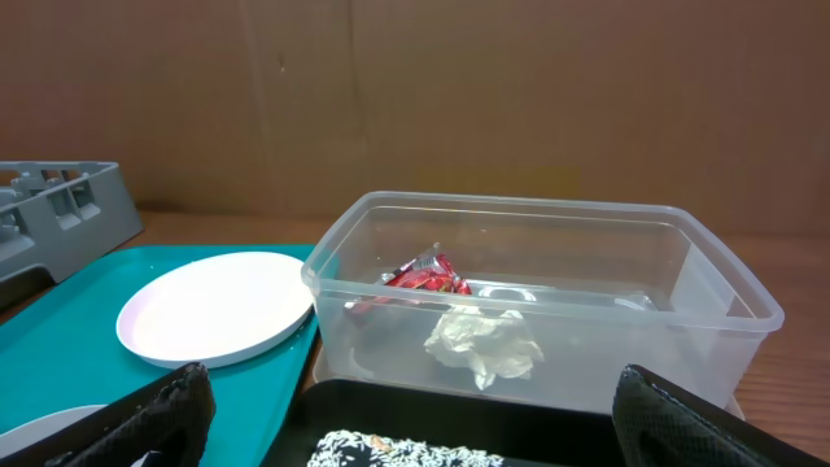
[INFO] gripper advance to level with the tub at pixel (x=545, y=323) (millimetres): 154
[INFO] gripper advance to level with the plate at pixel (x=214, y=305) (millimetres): 290
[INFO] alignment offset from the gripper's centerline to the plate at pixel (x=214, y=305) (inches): 8.1 left; 7.0 down
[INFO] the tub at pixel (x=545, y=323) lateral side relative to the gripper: right
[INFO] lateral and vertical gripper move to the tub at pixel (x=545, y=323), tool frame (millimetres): 87 right; 98 down
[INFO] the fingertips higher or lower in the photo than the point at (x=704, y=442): higher
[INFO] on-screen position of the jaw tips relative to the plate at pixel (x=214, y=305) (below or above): below
